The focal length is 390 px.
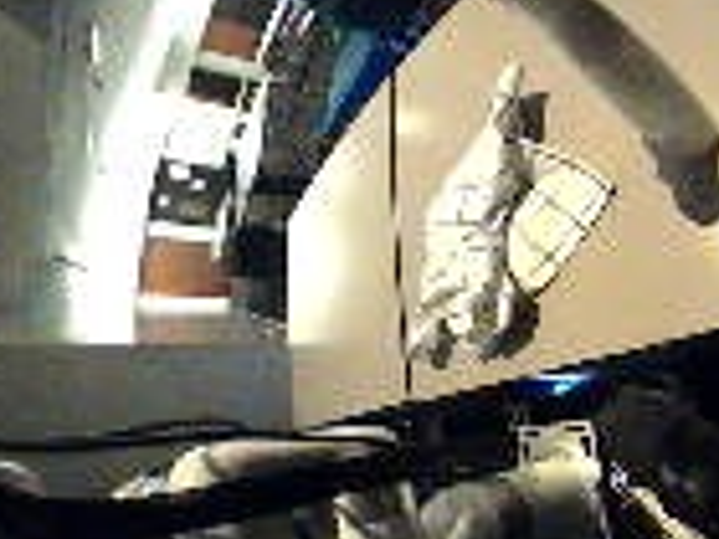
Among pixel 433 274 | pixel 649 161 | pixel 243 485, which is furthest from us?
pixel 433 274

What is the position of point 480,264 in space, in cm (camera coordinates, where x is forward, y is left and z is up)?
(47.7, -14.6, 1.0)

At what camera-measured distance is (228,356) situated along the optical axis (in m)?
2.375

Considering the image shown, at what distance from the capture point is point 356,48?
91.89 inches

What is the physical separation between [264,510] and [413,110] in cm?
85.4

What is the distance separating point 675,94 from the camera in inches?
9.92

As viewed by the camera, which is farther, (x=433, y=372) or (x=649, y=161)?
(x=433, y=372)

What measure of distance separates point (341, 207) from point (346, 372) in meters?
0.473

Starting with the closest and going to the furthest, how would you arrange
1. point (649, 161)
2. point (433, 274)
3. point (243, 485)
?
1. point (243, 485)
2. point (649, 161)
3. point (433, 274)

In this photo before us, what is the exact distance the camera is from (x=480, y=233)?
535 millimetres

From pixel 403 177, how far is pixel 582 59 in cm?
61.8

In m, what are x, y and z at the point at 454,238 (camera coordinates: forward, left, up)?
(0.566, -0.133, 0.047)

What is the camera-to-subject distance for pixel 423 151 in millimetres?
806

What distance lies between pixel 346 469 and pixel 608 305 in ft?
1.037

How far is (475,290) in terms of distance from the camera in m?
0.460

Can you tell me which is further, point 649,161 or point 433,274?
point 433,274

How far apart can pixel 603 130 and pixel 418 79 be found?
0.589 m

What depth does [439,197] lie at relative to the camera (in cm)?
63.6

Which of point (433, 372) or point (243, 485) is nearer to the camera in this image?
point (243, 485)

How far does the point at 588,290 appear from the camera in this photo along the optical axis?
1.280 ft

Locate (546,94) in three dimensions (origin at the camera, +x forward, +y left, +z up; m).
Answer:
(0.515, -0.244, 0.269)

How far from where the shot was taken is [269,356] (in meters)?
2.487

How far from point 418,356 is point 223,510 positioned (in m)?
0.452
